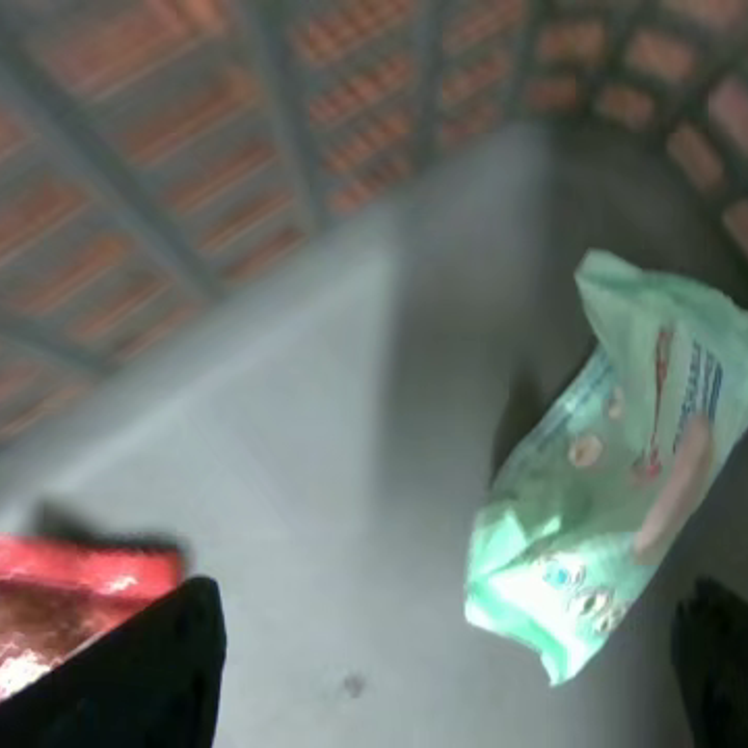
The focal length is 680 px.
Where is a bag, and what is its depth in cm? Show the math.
Pixel: (605, 474)
Edge pixels: (481, 626), (703, 287)
Apparent size = sqrt((703 - 481)**2 + (626 - 287)**2) = 405 px
Physical size ~ 10.8 cm
Depth = focal length * physical size / apparent size = 680 * 10.8 / 405 = 18.1 cm
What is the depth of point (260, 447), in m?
0.197
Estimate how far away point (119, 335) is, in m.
0.173
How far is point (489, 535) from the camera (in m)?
0.173
